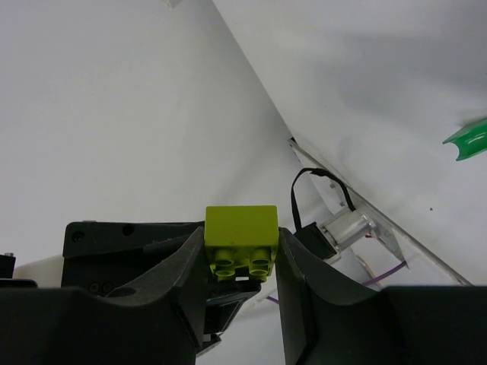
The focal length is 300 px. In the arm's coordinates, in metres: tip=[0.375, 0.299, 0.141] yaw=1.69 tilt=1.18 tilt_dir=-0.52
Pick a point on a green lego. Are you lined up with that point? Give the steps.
Green lego: at (240, 233)
Spot straight below the gripper: right of the image
Gap right in the image ≈ -0.003 m
Gap up in the image ≈ 0.022 m
Image right, in the arm's axes = (cos(yaw), sin(yaw)) = (cos(1.69), sin(1.69)) = (-0.119, 0.993)
Image up, in the arm's axes = (-sin(yaw), cos(yaw)) = (-0.993, -0.119)
Move = gap right × image right + gap up × image up = -0.003 × (-0.119, 0.993) + 0.022 × (-0.993, -0.119) = (-0.021, -0.006) m
New position = tip + move = (0.375, 0.299) + (-0.021, -0.006) = (0.354, 0.293) m
Distance to move = √((-0.021)² + (-0.006)²) = 0.022 m
Lined up (within 0.02 m)? 0.022 ≥ 0.02, so no
